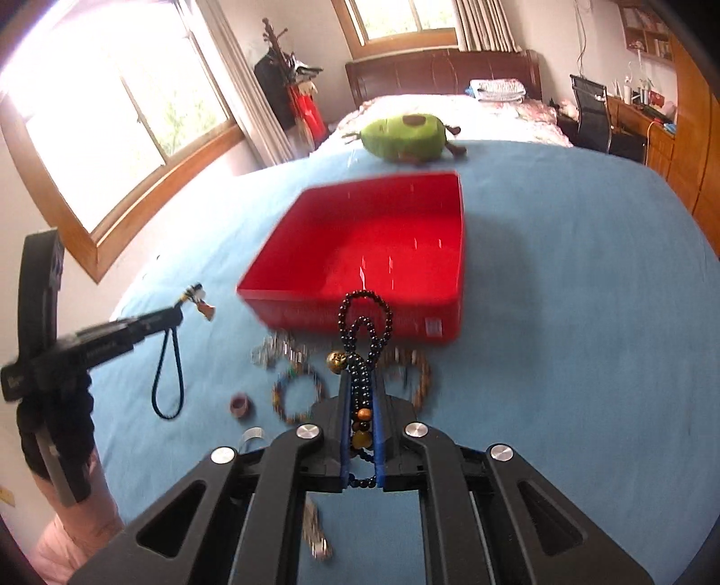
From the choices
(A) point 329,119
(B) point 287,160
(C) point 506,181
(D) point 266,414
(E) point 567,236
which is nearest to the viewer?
(D) point 266,414

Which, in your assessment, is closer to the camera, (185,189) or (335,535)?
(335,535)

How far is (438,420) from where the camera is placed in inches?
8.78

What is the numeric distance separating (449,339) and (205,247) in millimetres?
577

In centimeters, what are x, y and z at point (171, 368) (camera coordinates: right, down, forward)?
(-29.9, 9.7, 35.8)

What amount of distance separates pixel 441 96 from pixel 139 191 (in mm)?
2372

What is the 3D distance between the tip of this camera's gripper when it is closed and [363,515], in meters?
0.152

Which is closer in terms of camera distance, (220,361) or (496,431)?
(496,431)

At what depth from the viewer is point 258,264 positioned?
34.2 cm

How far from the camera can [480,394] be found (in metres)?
0.225

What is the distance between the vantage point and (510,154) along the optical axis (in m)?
0.460

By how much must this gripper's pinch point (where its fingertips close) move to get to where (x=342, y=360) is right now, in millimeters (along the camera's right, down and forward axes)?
(-9, -11, 1)

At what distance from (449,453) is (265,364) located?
28.3 centimetres

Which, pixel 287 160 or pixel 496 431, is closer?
pixel 496 431

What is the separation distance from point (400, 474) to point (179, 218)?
70.99 inches

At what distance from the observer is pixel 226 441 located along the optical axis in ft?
0.860

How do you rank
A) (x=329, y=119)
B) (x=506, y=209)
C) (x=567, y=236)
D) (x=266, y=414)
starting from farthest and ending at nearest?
(x=329, y=119)
(x=506, y=209)
(x=567, y=236)
(x=266, y=414)

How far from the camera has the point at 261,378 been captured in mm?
303

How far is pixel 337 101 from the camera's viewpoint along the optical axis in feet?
7.381

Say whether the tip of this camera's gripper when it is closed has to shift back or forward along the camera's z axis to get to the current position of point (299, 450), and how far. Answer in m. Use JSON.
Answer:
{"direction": "back", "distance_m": 0.059}

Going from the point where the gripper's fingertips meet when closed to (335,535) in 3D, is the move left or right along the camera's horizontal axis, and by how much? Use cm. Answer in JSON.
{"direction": "left", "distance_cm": 2.2}

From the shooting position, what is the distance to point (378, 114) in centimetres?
190.8

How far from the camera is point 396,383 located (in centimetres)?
25.5

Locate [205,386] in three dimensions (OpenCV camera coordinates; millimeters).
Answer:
(-205, 105, 316)

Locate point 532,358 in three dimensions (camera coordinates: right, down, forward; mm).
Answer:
(167, 49, 226)

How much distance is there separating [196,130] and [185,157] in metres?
0.269

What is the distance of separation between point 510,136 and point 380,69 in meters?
1.567
